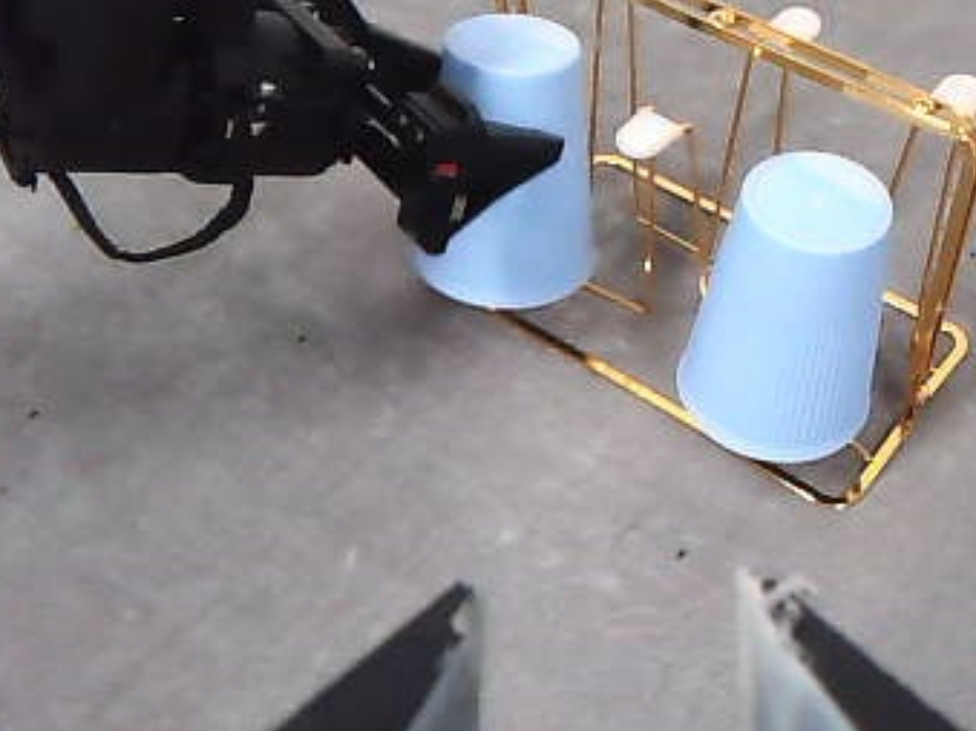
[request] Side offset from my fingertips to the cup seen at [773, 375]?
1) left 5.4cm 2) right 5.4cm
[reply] 2)
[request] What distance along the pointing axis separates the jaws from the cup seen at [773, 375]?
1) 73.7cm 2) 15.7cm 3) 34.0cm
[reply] 3)
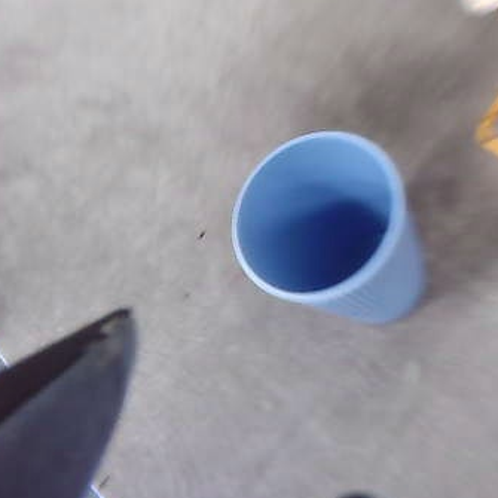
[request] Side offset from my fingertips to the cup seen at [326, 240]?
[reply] Left 1.2cm
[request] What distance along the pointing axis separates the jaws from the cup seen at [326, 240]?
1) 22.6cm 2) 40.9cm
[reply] 1)
